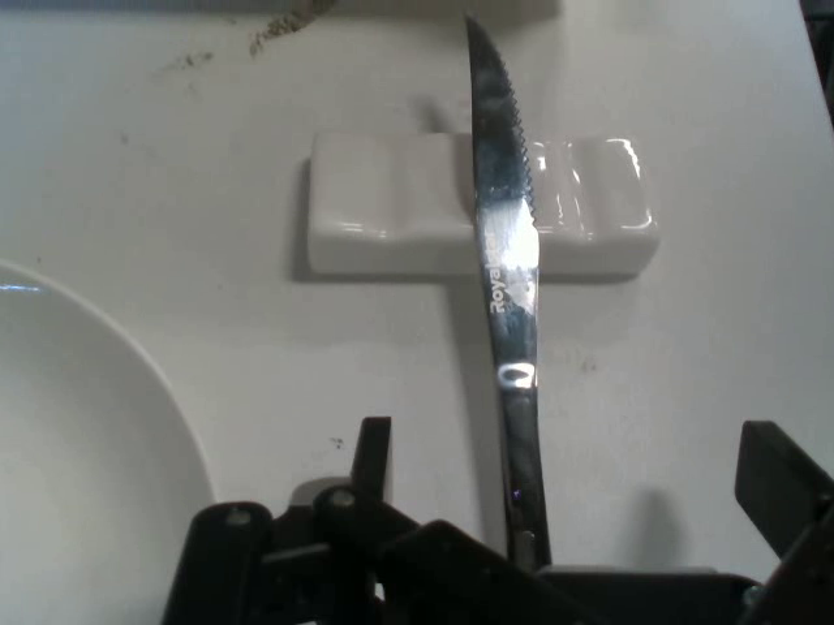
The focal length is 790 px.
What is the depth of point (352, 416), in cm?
21.6
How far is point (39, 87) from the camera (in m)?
0.250
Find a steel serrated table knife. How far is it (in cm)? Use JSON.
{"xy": [504, 285], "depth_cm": 22.3}
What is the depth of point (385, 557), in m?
0.114
